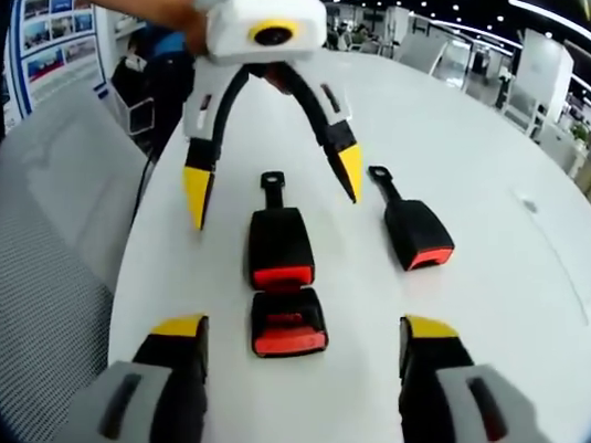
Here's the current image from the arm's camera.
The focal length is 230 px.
- the spot at pixel column 199, row 257 distance from lens: 0.200 m
- the spot at pixel column 384, row 104 camera distance: 0.477 m
- camera range to the spot at pixel column 233, row 172: 0.285 m
- more distant: the spot at pixel column 481, row 292 or the spot at pixel column 200, row 72: the spot at pixel column 481, row 292
- range the spot at pixel column 126, row 157 to the spot at pixel column 200, row 72: 0.205 m
- depth reading for the spot at pixel column 126, row 157: 0.254 m
